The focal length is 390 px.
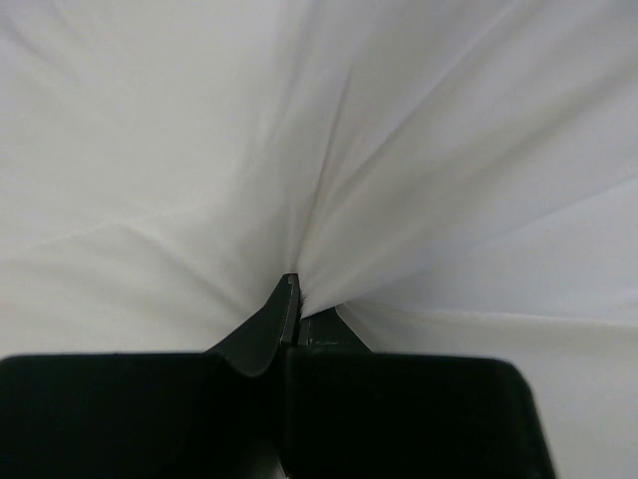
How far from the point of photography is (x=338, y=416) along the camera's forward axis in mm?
31

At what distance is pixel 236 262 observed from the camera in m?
0.183

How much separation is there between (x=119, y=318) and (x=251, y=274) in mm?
76

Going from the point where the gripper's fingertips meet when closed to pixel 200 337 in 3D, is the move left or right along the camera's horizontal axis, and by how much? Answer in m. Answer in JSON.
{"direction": "left", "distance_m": 0.051}

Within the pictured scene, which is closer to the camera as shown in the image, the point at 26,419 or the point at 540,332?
the point at 26,419

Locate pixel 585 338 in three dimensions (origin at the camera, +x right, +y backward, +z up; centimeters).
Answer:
(10.7, -15.6, -3.8)

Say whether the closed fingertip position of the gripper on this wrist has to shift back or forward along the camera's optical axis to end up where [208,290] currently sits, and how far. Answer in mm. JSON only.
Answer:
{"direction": "forward", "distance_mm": 36}

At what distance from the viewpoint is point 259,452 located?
6.4 centimetres

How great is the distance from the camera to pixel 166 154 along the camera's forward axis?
0.194 metres

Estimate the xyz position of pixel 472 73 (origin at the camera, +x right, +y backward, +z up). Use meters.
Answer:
(0.063, -0.159, 0.069)

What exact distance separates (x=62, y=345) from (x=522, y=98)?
24.3cm

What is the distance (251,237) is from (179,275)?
0.040 metres

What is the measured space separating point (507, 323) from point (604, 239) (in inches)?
2.01

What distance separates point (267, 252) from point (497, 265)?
10.1 cm

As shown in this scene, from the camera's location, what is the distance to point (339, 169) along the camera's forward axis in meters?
0.172

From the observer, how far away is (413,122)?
0.536ft

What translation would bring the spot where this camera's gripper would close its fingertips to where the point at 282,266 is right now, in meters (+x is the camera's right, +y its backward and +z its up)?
(-0.011, -0.030, 0.006)

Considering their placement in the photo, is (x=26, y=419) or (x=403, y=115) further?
(x=403, y=115)

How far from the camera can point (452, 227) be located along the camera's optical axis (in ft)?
0.543

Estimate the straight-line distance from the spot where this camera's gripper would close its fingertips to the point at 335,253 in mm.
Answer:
31

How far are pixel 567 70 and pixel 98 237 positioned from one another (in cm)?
22.1

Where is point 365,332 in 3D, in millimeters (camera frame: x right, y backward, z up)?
(20, -173, -39)

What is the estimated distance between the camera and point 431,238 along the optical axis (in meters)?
0.167

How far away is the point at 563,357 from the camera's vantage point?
158mm
